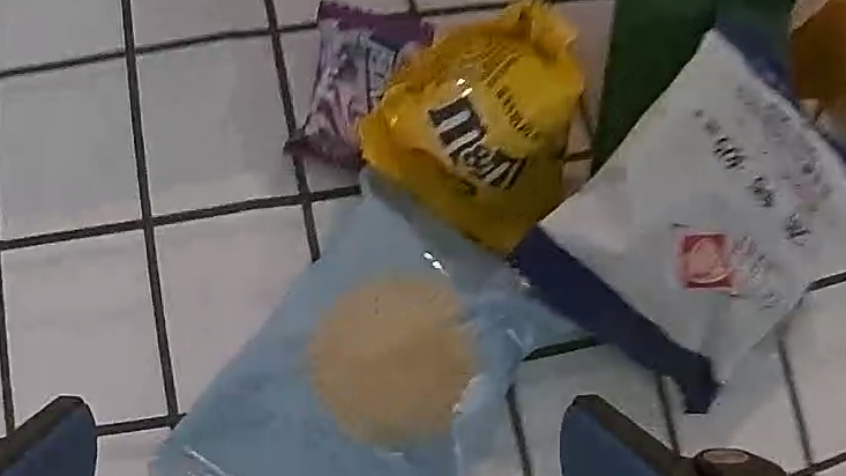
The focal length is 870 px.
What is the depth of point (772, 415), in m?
0.196
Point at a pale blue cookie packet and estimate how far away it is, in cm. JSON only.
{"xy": [351, 414], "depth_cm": 18.6}
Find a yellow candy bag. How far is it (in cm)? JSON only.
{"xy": [478, 128], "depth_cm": 18.2}
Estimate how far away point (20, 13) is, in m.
0.222
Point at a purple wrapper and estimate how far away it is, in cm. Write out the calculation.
Position in the image: (351, 79)
Edge pixels: (344, 170), (377, 14)
Apparent span = sqrt((377 - 344)**2 + (170 - 14)**2) = 159 px
Physical span ~ 3.9 cm
Distance = focal length * physical span / apparent span = 870 * 3.9 / 159 = 21.3 cm
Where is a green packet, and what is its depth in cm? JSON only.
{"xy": [659, 13], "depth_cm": 18.8}
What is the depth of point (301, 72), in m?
0.220
